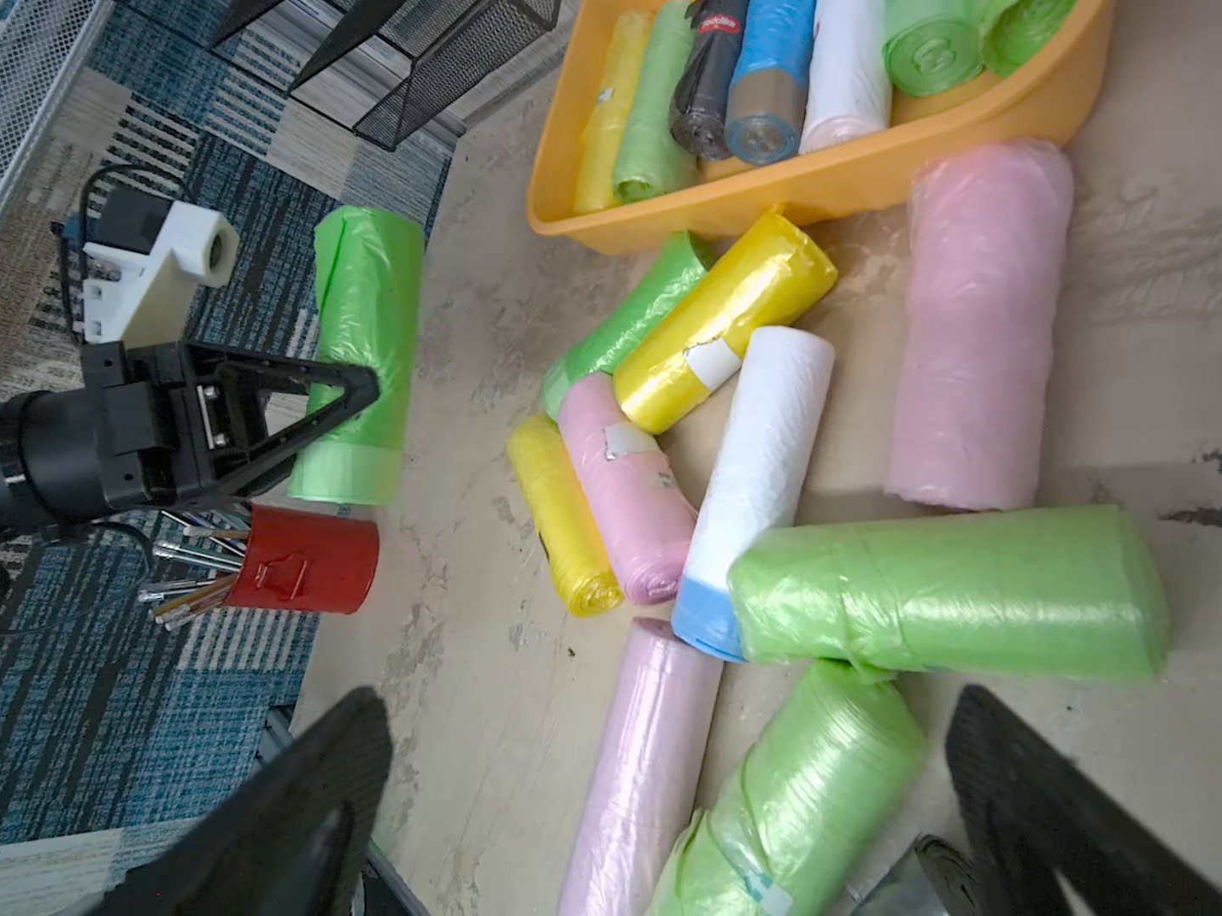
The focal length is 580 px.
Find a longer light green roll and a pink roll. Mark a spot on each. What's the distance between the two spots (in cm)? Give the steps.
Longer light green roll: pixel (769, 854), depth ≈ 20.9 cm
Pink roll: pixel (991, 202), depth ≈ 22.0 cm
Difference in the image plane ≈ 24.1 cm
Depth difference = 22.0 - 20.9 = 1.1 cm
Distance = √(difference in the image plane² + depth difference²) = √(24.1² + 1.1²) = 24.1 cm
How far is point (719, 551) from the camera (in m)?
0.267
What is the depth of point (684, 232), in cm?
35.0
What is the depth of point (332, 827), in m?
0.083
